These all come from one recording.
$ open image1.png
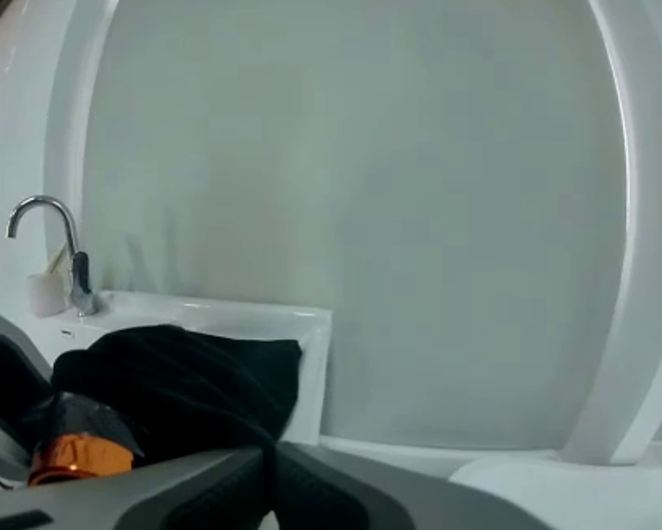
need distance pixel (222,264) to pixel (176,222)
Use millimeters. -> About 170 mm.
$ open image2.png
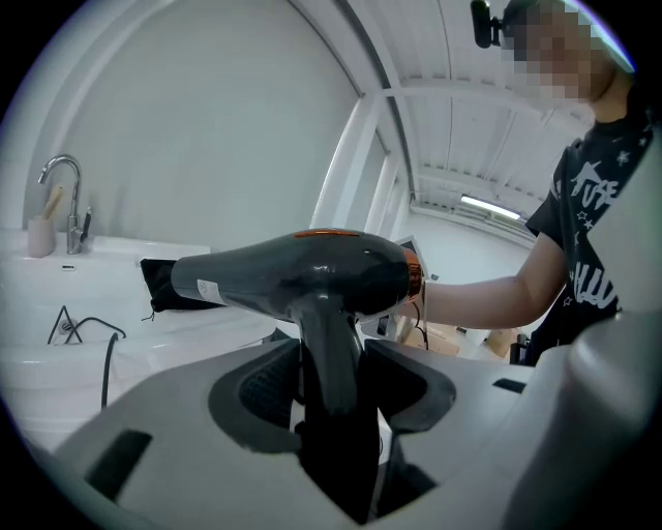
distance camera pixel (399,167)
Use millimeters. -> About 2354 mm.
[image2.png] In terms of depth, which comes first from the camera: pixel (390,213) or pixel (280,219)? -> Pixel (280,219).
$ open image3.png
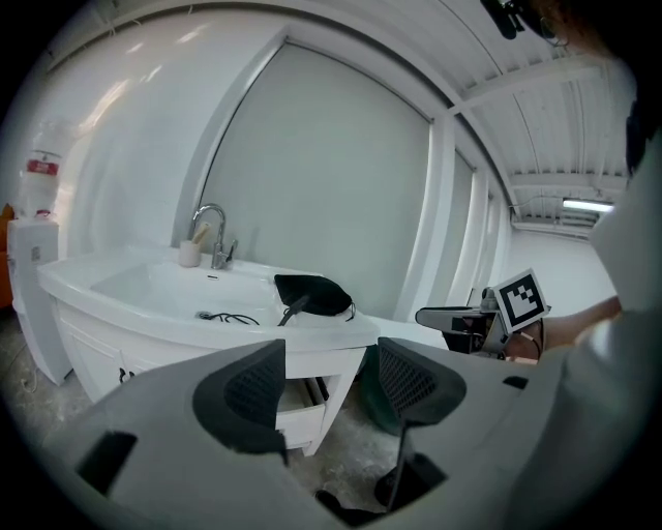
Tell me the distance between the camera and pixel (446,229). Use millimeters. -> About 1194 mm.
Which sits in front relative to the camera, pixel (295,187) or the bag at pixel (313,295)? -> The bag at pixel (313,295).
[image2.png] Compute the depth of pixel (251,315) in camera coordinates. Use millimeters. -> About 318 mm.
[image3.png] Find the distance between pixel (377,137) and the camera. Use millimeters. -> About 985 mm.
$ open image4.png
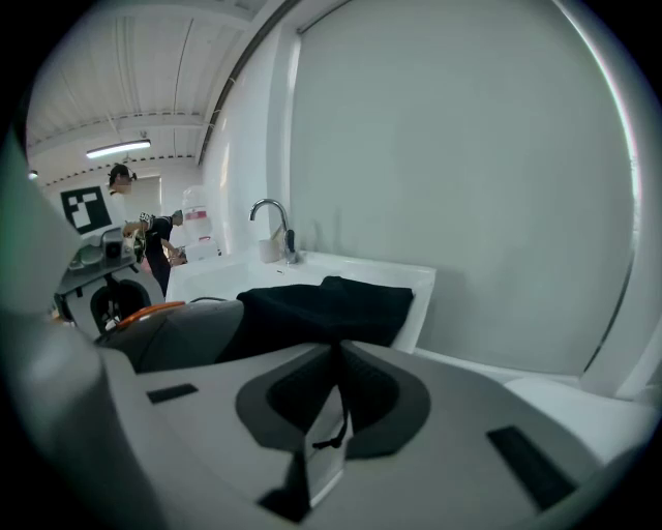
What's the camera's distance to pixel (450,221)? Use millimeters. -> About 408 mm.
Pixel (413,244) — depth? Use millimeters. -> About 500 mm.
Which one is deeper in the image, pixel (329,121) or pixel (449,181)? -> Pixel (329,121).
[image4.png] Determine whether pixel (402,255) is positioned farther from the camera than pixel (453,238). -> Yes.
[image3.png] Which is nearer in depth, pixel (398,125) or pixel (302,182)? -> Pixel (302,182).
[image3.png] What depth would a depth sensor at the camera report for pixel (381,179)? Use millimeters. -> About 1052 mm.
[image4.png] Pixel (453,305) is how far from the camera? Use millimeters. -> About 444 mm.
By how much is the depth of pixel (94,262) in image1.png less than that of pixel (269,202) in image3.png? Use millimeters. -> 256 mm.
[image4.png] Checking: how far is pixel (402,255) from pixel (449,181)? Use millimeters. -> About 289 mm.
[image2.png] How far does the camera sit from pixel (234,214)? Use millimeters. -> About 734 mm.
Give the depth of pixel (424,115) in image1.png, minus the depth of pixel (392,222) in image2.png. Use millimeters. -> -2296 mm.
